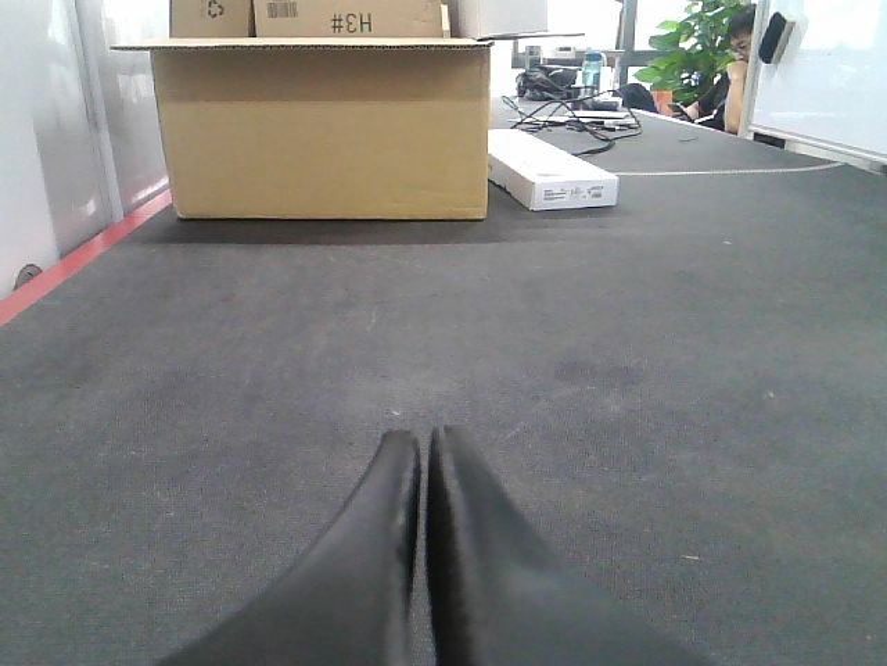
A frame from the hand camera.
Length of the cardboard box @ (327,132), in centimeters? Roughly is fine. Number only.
44
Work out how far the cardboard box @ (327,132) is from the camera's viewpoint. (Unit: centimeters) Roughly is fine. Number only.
94
